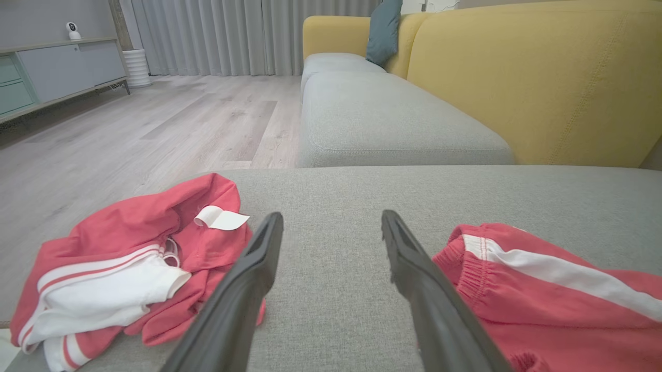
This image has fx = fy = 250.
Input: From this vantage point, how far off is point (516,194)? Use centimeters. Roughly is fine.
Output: Its depth is about 36 centimeters.
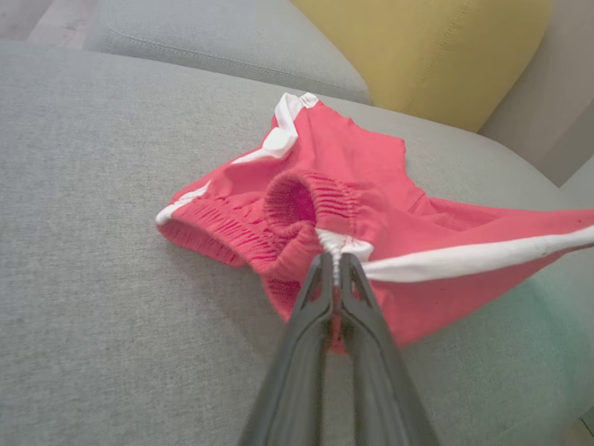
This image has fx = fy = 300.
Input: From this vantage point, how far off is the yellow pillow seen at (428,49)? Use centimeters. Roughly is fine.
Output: Its depth is about 63 centimeters.
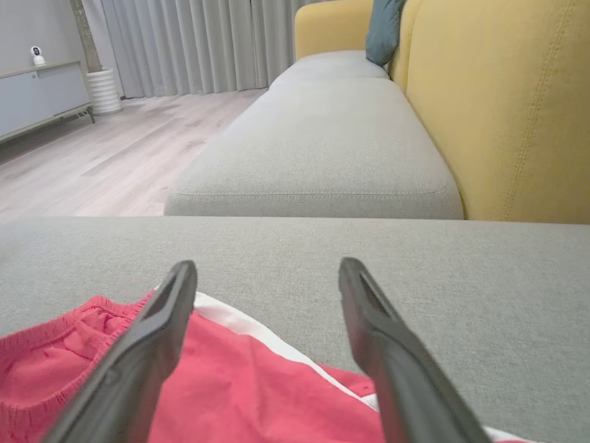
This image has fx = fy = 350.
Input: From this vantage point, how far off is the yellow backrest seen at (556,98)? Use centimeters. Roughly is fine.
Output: Its depth is about 47 centimeters.
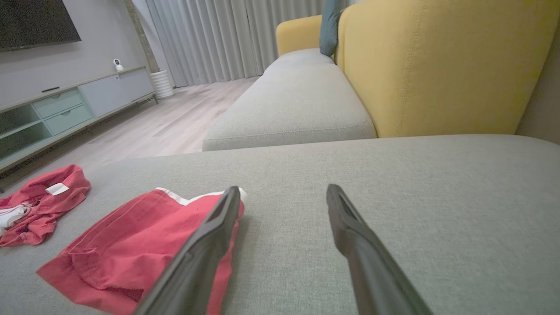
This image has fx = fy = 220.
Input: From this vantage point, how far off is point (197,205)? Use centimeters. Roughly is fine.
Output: Its depth is about 25 centimeters.
